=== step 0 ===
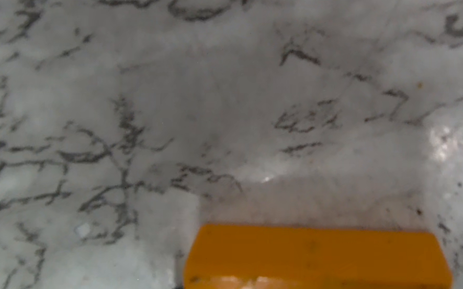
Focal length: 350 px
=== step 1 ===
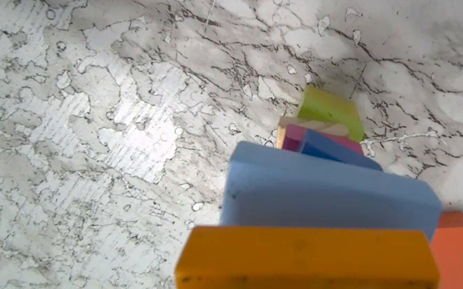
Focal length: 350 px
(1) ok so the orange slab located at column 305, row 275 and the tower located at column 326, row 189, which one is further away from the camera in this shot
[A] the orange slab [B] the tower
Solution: B
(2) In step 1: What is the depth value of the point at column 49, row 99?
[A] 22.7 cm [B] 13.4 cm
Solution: A
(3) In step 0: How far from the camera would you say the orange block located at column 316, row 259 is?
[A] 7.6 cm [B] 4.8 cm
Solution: A
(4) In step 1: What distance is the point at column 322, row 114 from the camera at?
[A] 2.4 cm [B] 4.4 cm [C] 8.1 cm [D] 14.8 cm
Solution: D
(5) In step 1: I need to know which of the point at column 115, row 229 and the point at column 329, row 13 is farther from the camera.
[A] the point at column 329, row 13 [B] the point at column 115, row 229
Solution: B
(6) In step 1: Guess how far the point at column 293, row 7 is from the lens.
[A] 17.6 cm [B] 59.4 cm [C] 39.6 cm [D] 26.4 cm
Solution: A
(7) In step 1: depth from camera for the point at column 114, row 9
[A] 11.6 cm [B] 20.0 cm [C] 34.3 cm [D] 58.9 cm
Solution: B
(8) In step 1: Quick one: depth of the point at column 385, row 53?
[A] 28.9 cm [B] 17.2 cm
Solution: B
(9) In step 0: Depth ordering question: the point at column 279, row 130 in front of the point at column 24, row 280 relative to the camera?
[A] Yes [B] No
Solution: A
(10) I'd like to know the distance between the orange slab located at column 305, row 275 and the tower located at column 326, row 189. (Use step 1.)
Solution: 2.7 cm
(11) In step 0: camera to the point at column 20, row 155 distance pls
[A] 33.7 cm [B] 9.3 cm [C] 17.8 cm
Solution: B
